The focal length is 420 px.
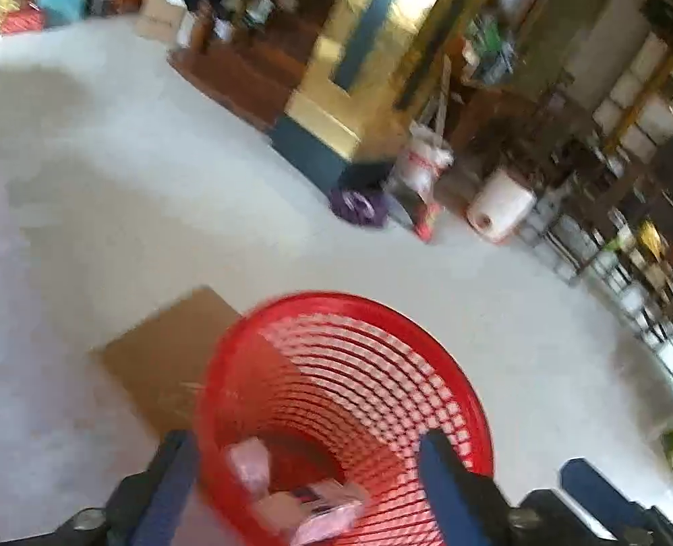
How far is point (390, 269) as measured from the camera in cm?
180.5

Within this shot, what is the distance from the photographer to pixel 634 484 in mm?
1573

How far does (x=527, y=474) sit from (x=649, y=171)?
6.640 ft

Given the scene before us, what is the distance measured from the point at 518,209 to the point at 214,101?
194.3 cm

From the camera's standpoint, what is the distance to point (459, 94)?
1886 mm

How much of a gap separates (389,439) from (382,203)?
1.795 m

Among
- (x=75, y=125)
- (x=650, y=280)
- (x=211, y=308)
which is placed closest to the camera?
(x=211, y=308)

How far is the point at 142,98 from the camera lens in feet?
6.742

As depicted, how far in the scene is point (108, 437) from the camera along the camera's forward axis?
195 millimetres

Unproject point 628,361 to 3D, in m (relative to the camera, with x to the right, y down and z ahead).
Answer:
(2.105, 0.549, 2.382)

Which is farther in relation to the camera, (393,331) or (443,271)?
(443,271)

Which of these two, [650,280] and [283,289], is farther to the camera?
[650,280]

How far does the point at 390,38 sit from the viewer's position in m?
1.523

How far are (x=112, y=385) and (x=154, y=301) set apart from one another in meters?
1.054

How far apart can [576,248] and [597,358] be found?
44.97 inches

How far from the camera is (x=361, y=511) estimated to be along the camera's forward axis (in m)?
0.321

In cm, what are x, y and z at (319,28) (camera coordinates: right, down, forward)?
(-8.5, -172.1, 253.8)

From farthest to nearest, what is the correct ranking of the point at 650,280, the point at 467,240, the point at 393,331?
the point at 650,280 → the point at 467,240 → the point at 393,331

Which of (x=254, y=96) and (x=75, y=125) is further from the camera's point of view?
(x=254, y=96)

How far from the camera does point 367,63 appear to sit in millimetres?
1633

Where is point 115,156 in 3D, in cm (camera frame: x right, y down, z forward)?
(-96.7, -55.3, 161.5)

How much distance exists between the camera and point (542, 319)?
84.19 inches

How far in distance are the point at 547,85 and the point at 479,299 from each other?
297.4 cm
